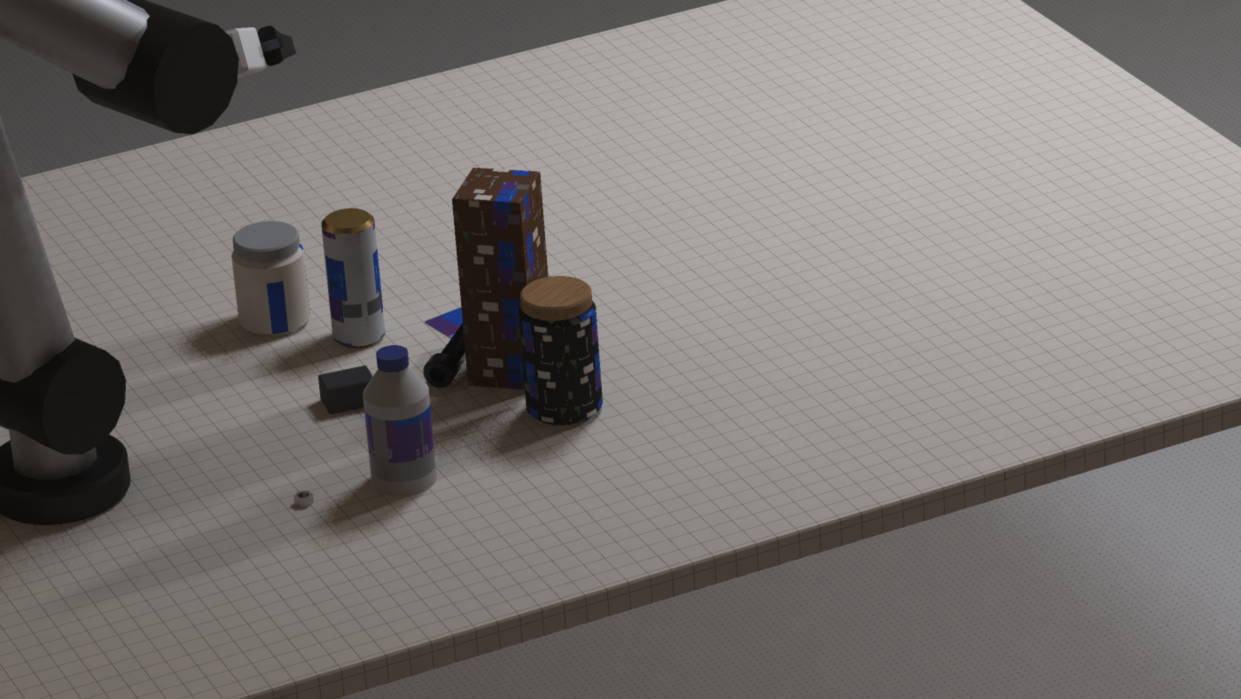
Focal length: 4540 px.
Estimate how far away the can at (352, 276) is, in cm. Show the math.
Real span: about 14.1 cm
Opposite edges: (346, 208), (360, 347)
Apparent span = sqrt((360 - 346)^2 + (347 - 208)^2) = 140 px
Depth = focal length * real span / apparent span = 4540 * 14.1 / 140 = 457.2 cm
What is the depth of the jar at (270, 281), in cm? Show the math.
Real span: about 11.5 cm
Opposite edges: (264, 222), (276, 336)
Apparent span = sqrt((276 - 264)^2 + (336 - 222)^2) = 115 px
Depth = focal length * real span / apparent span = 4540 * 11.5 / 115 = 454.0 cm
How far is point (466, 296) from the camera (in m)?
4.41
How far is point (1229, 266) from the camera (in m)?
4.58
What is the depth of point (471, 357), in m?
4.44
